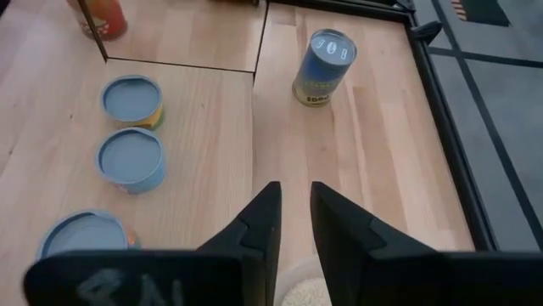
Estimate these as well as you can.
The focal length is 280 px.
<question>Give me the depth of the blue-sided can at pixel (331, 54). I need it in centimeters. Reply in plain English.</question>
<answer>Seen from the camera, the blue-sided can at pixel (331, 54) lies at a depth of 37.2 cm.</answer>
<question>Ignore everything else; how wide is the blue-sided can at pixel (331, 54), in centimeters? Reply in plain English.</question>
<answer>The span of the blue-sided can at pixel (331, 54) from edge to edge is 6.2 cm.</answer>
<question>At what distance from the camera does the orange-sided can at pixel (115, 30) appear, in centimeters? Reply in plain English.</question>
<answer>The depth of the orange-sided can at pixel (115, 30) is 42.3 cm.</answer>
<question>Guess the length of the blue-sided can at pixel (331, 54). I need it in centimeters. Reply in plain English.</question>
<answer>At its longest, the blue-sided can at pixel (331, 54) measures roughly 11.4 cm.</answer>
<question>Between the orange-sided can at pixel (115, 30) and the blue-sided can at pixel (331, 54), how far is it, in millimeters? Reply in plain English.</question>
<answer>As the crow flies, the blue-sided can at pixel (331, 54) to the orange-sided can at pixel (115, 30) is 333 mm.</answer>
